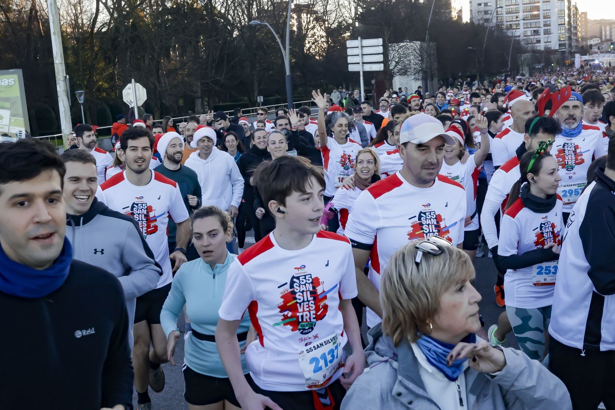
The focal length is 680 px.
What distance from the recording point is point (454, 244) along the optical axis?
393 cm

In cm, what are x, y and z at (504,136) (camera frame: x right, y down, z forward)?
(247, -86, 845)

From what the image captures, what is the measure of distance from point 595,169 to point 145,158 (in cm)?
362

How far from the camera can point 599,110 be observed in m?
8.02

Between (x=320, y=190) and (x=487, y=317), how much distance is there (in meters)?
4.24

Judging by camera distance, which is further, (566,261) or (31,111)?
(31,111)

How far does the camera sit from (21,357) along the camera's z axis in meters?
2.18

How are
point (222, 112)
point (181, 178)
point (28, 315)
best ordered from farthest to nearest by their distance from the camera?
point (222, 112) > point (181, 178) > point (28, 315)

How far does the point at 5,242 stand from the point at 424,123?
236 centimetres

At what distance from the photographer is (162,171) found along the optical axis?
7429 mm

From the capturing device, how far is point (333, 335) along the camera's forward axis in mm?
3216

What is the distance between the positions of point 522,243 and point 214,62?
42.0 meters

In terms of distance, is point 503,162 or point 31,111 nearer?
point 503,162

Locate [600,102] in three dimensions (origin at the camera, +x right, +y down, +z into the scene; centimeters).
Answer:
(350, -122, 806)

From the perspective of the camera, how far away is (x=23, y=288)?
218cm

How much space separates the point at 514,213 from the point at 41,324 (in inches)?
137

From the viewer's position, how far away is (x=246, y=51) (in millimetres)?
46970

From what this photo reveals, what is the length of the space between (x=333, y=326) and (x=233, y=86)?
150 feet

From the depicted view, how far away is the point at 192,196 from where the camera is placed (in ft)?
23.9

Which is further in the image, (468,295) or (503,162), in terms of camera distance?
(503,162)

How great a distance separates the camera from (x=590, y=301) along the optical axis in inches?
137

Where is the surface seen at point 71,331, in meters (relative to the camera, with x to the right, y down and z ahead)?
(-0.80, 0.43, 2.31)

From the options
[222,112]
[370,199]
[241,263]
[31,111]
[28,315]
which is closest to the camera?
[28,315]
